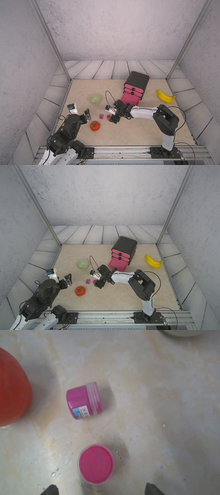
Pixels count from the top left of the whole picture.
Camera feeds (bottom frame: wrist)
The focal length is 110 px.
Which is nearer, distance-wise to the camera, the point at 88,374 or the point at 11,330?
the point at 88,374

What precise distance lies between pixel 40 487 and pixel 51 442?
1.90 inches

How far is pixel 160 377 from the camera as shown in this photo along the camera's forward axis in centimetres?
15.2

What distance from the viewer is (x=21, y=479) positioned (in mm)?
117

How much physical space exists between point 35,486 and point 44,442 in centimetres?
4.7

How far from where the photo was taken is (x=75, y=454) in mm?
125

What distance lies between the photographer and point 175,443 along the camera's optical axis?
0.129m

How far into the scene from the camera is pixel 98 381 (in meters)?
0.150

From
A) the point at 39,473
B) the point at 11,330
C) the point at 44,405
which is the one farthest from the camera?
the point at 11,330

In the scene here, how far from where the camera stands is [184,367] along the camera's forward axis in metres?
0.155

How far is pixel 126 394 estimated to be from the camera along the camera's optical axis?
145 mm

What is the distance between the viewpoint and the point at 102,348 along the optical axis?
16.4 centimetres

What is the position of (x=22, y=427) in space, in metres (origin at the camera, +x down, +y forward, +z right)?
(0.018, 0.133, -0.113)

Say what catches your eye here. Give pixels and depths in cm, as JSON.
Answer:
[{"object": "tipped can", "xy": [83, 401], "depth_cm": 11.2}, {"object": "upright can", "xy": [95, 463], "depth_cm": 9.2}]

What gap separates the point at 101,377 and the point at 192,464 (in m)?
0.145

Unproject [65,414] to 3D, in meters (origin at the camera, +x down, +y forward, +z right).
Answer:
(0.003, 0.138, -0.057)

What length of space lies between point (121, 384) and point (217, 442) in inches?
4.96

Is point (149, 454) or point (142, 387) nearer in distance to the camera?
point (149, 454)
